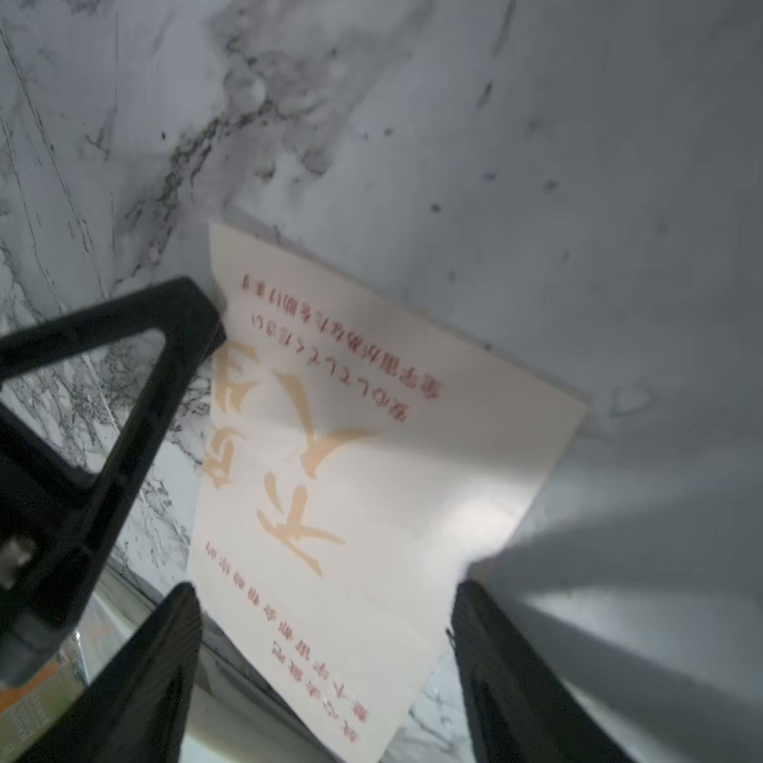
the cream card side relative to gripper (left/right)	Right
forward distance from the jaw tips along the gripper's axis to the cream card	2 centimetres
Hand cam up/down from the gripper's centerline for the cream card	Up
